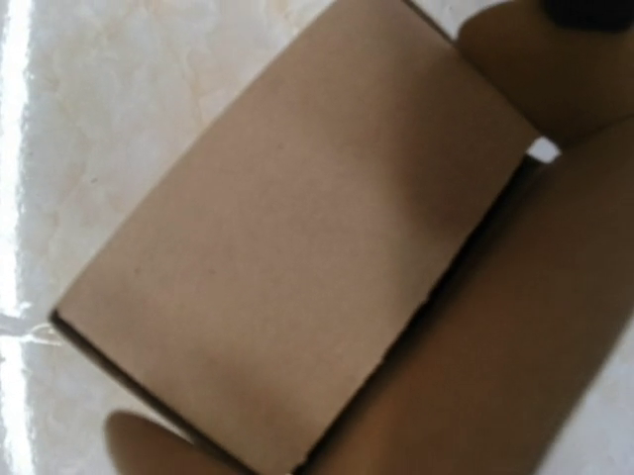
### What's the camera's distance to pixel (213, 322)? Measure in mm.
97

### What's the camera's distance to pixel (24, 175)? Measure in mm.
186

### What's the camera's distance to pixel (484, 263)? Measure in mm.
104

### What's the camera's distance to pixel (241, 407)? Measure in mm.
96

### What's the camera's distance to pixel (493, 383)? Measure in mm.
71

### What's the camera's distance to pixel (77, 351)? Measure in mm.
188

